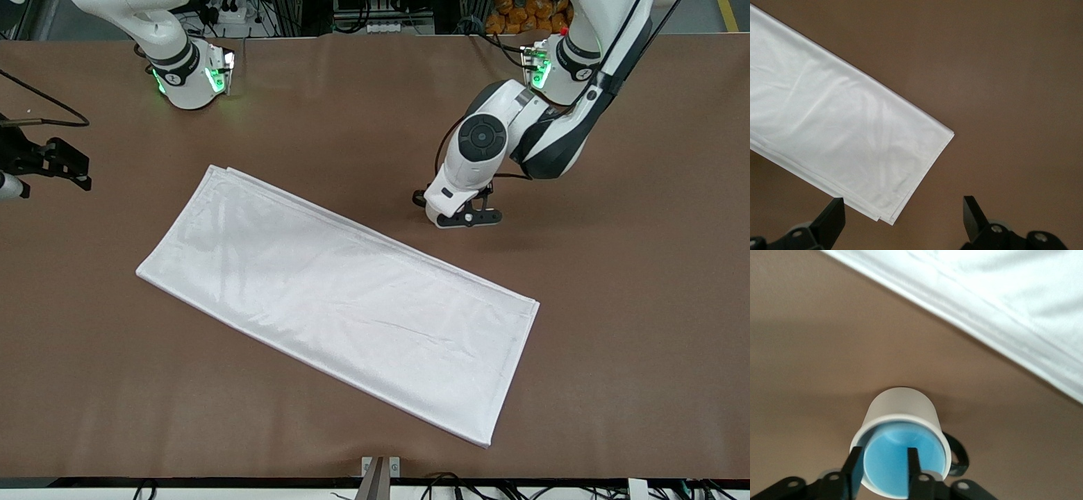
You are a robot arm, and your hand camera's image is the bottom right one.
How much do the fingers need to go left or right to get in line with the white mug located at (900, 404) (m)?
0.012 m to the right
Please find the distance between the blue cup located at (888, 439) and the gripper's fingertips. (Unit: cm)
4.8 cm
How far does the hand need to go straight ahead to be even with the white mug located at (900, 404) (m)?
0.060 m
